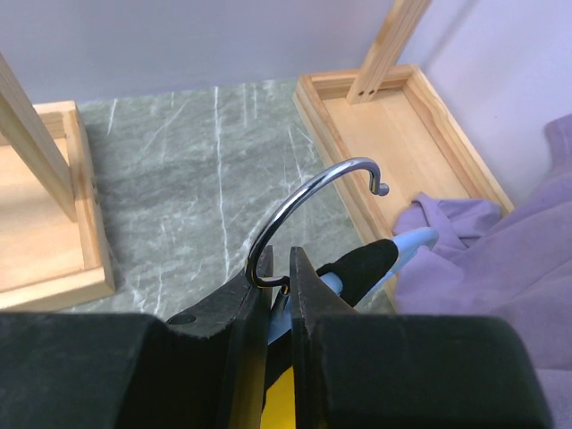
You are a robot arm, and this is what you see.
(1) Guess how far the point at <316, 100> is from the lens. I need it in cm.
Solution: 52.5 centimetres
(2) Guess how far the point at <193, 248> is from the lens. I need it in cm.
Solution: 43.3 centimetres
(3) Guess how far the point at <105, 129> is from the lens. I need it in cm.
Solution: 47.8 centimetres
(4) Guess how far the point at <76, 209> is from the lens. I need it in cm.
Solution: 37.0 centimetres
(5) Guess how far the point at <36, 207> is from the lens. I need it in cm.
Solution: 40.5 centimetres
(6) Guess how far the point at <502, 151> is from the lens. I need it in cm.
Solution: 53.9 centimetres
